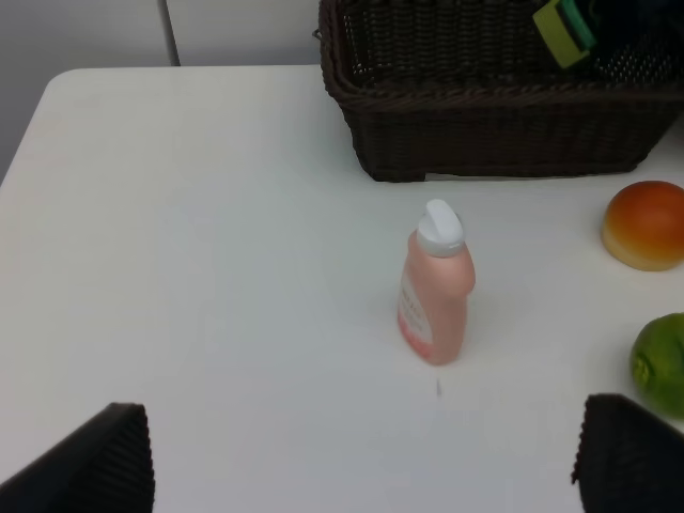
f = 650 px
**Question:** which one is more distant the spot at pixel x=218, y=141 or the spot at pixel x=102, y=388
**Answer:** spot at pixel x=218, y=141

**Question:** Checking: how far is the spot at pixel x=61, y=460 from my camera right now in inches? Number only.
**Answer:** 3.8

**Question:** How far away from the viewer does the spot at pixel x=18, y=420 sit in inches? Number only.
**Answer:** 15.8

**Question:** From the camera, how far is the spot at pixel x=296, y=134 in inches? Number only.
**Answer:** 23.4

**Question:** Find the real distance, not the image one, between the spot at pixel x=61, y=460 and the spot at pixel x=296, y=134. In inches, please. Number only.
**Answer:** 20.4

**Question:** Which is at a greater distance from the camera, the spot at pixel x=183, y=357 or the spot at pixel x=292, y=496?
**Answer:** spot at pixel x=183, y=357

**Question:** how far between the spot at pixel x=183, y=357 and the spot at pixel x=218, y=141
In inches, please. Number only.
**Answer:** 9.1

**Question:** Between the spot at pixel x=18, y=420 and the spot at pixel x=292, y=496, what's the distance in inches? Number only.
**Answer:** 7.0

